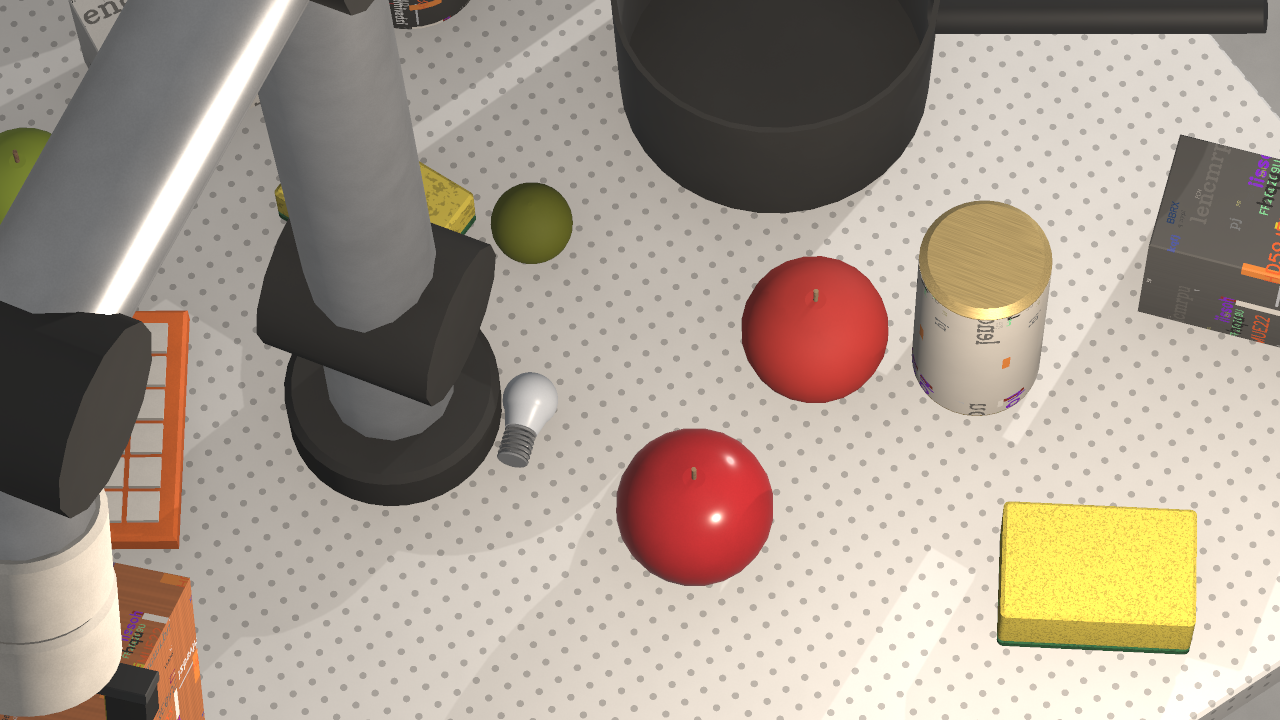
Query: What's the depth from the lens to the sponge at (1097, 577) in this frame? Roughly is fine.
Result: 8 ft from the camera.
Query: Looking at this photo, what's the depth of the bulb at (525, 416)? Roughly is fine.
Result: I'd estimate 8 ft.
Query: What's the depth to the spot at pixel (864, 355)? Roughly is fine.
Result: Looks like 8 ft.
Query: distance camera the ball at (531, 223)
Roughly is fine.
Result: Approximately 8 ft.
